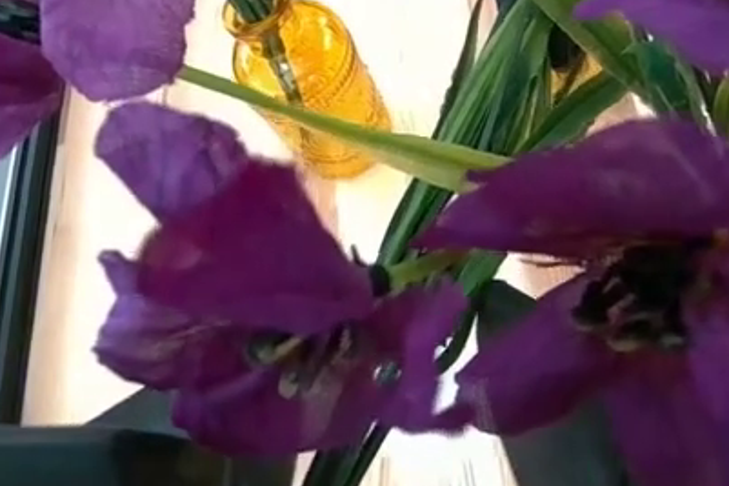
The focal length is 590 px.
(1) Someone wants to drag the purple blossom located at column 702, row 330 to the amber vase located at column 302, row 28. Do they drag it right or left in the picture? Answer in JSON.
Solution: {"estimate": "left"}
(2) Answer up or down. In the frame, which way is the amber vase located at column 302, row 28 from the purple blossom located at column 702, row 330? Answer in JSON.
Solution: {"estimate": "up"}
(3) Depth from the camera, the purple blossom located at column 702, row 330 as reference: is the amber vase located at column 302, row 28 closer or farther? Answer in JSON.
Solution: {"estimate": "farther"}
